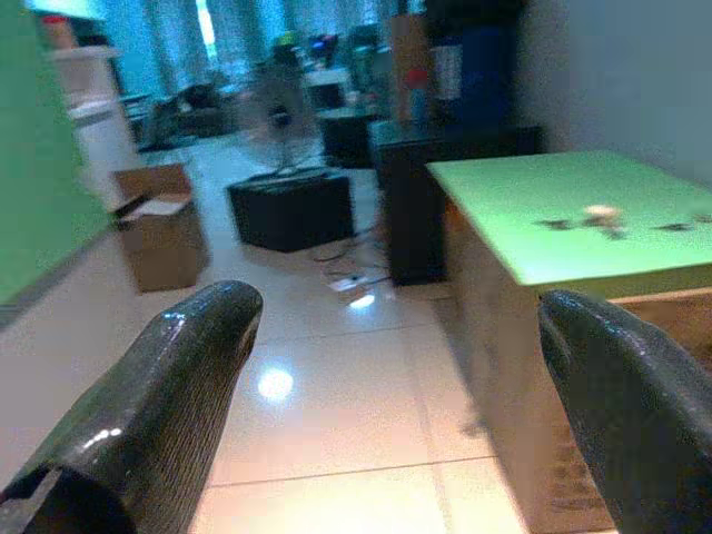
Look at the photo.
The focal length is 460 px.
the spot at column 569, row 517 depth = 78.9 centimeters
the spot at column 215, row 398 camera distance = 7.8 centimeters
the spot at column 563, row 448 camera depth = 70.3 centimeters
